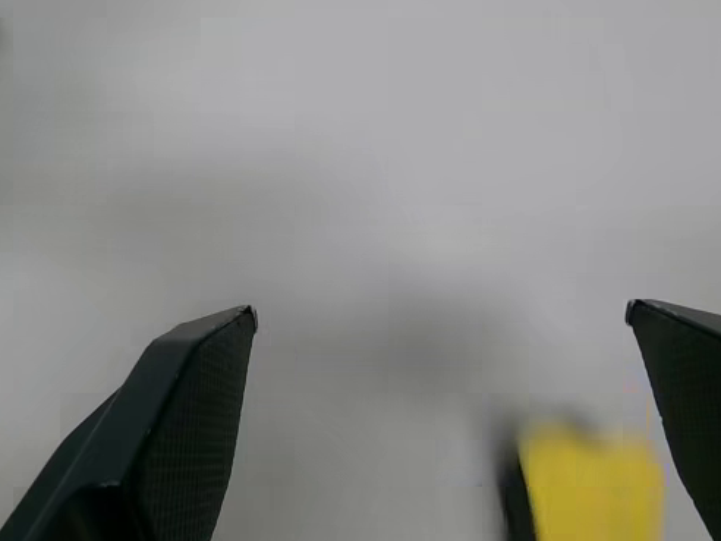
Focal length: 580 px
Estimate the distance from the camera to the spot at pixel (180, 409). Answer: Approx. 0.07 m.
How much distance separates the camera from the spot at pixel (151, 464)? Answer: Approx. 0.06 m.
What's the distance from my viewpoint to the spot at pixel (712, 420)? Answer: Approx. 0.08 m.
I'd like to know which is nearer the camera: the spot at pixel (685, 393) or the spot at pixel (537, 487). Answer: The spot at pixel (685, 393).
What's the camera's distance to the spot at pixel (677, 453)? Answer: Approx. 0.09 m.
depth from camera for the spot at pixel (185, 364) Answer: Approx. 0.07 m.
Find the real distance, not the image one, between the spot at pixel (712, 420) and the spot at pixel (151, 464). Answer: Approx. 0.07 m.
